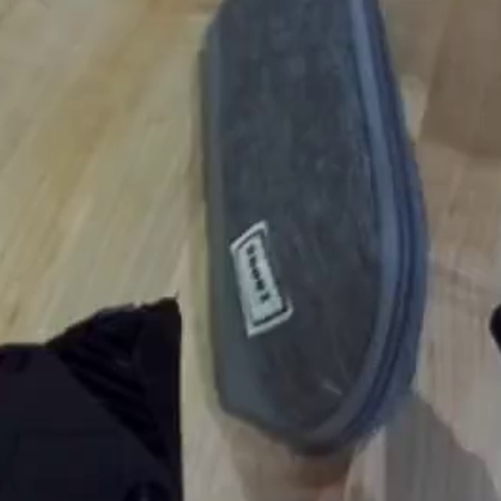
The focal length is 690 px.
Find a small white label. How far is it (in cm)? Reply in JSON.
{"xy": [267, 307], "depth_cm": 24.7}
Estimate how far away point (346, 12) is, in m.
0.247
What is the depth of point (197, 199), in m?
0.319
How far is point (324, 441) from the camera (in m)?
0.239
